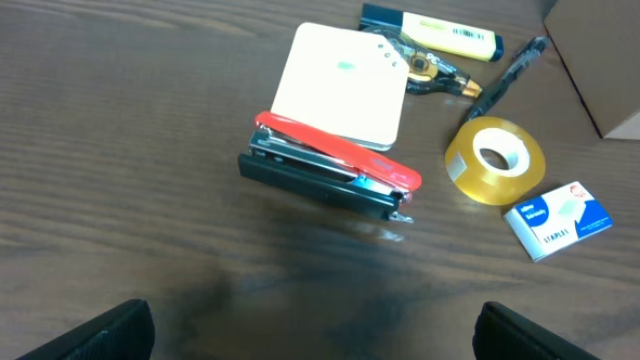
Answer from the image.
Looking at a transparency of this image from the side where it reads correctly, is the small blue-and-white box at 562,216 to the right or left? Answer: right
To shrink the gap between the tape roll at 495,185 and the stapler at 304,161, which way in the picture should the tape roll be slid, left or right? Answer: left
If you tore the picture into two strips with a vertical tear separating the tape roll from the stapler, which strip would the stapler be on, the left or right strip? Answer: left
